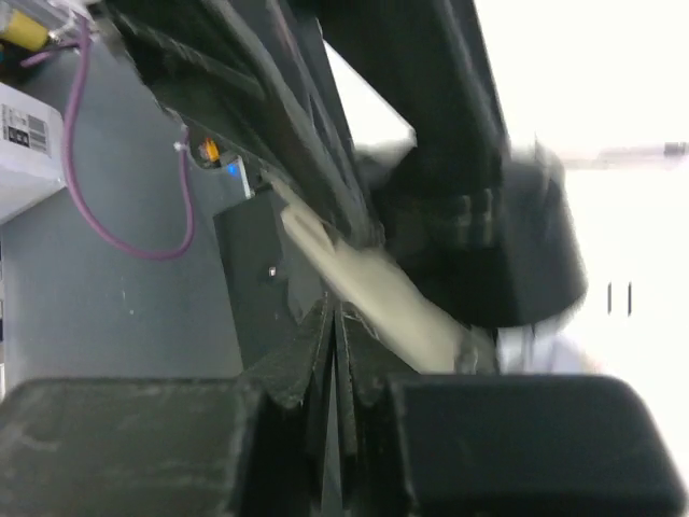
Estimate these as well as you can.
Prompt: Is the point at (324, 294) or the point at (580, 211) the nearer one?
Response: point at (580, 211)

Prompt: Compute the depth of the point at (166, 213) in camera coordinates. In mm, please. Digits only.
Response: 493

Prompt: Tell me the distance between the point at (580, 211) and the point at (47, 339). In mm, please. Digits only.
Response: 610

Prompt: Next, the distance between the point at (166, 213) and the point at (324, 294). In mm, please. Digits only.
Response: 232

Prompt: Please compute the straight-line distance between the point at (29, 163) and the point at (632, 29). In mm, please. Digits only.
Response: 649

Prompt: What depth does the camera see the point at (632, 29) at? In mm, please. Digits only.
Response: 329

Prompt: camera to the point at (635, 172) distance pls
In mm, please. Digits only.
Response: 310

